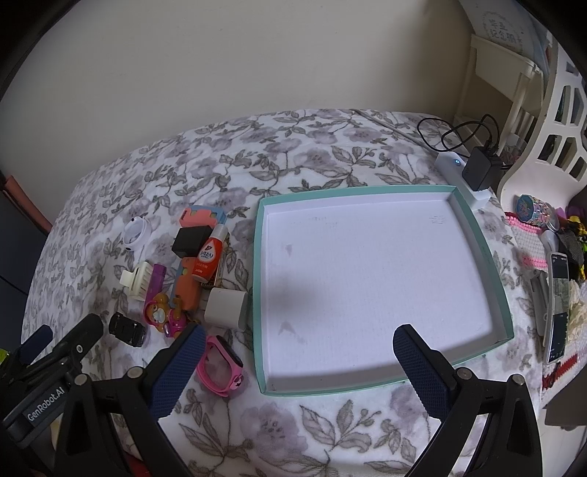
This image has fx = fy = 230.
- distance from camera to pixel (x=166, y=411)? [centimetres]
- 6.0 centimetres.
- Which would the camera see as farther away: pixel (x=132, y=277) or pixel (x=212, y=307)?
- Pixel (x=132, y=277).
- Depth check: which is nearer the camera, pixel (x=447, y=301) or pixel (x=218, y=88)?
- Pixel (x=447, y=301).
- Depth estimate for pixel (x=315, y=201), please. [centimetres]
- 29.7 centimetres.
